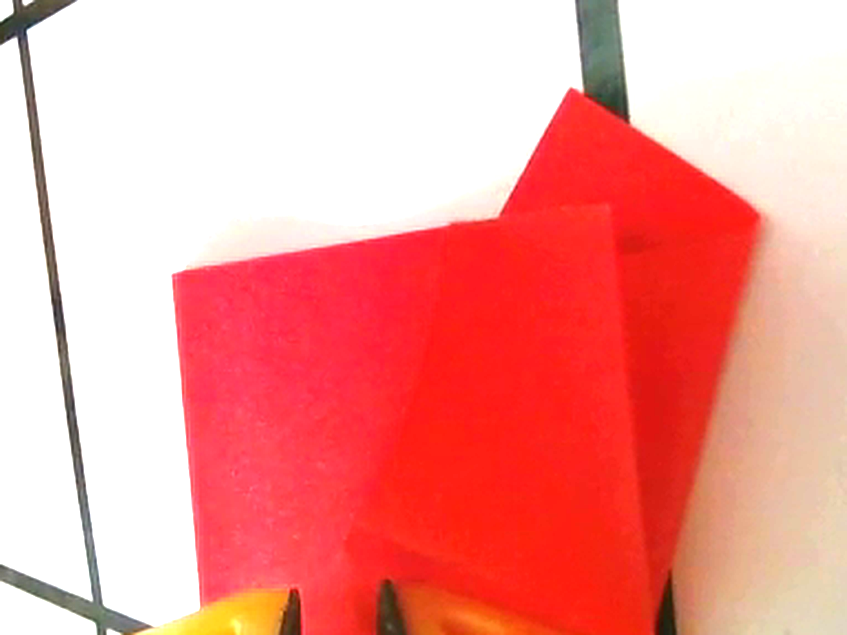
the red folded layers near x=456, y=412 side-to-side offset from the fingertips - right: 0.4 inches
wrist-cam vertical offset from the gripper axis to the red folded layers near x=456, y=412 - up: 1.0 inches
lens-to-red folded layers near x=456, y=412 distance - 3.3 inches
